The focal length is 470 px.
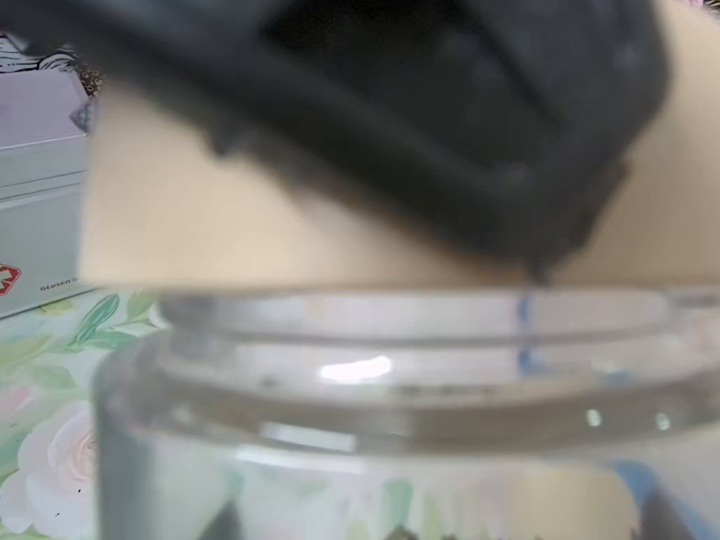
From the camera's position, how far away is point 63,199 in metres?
0.482

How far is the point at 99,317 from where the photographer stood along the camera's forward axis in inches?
19.71

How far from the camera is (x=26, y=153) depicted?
438mm

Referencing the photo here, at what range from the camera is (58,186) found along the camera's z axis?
0.473 meters

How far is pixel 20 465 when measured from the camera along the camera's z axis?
0.405m

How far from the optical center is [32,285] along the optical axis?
510 mm
